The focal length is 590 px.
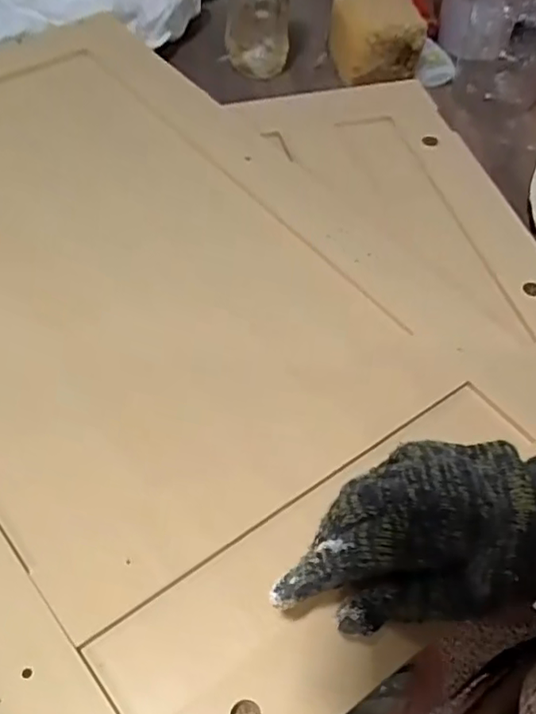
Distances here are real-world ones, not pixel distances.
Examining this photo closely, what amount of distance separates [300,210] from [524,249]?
0.18m

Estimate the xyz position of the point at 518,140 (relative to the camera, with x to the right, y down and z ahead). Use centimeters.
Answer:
(24.5, -18.9, 65.8)

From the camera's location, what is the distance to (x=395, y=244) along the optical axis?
1.602ft

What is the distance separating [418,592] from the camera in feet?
0.81

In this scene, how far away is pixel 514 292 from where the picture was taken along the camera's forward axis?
473 millimetres

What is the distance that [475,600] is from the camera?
0.796ft

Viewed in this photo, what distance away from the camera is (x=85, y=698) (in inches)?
9.96

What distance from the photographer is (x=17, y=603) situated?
28.7 centimetres

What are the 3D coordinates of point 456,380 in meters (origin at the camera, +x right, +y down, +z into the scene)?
(0.124, 0.024, 0.398)

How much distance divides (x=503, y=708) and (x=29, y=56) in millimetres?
678

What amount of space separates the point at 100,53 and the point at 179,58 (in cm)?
12.6

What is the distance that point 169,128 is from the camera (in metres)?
0.58

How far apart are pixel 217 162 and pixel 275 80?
0.718 ft

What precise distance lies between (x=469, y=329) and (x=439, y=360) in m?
0.04

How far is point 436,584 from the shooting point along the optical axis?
0.24m

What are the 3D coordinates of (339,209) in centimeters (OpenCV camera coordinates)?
(5.6, -9.8, 50.7)

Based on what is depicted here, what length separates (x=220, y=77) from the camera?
0.76 meters
